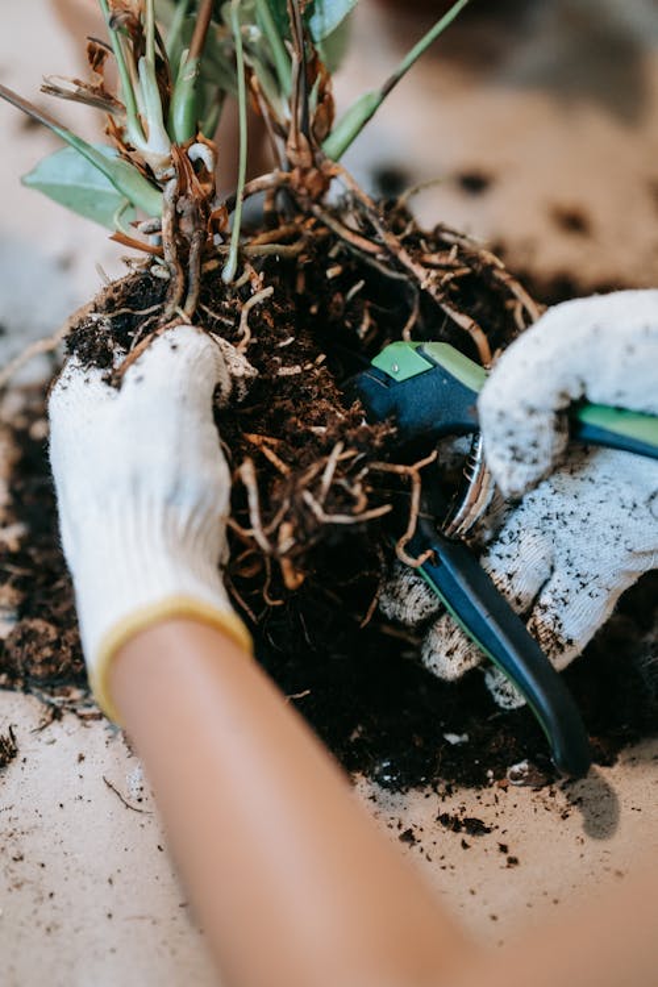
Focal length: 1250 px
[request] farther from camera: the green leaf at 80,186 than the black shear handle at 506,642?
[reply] yes
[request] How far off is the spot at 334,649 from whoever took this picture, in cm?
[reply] approx. 64.8 cm
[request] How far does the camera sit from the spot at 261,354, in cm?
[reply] approx. 61.2 cm
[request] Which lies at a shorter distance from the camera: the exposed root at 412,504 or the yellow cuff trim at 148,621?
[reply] the yellow cuff trim
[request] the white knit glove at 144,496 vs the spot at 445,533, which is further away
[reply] the spot at 445,533
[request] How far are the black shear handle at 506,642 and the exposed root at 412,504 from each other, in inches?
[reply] approx. 3.0 in
